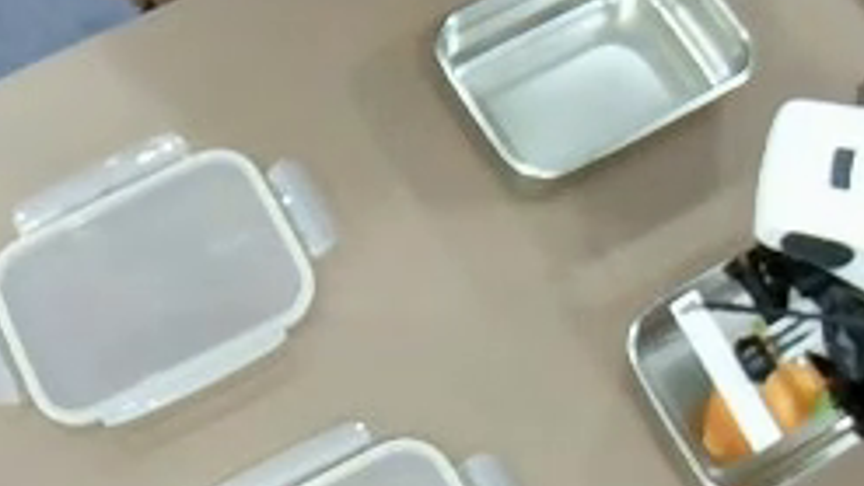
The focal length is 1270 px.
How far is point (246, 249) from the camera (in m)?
0.782
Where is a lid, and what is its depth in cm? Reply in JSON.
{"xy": [159, 284], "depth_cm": 77.9}
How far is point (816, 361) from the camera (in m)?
0.533
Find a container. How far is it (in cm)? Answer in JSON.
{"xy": [592, 54], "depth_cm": 82.6}
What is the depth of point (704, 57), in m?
0.800
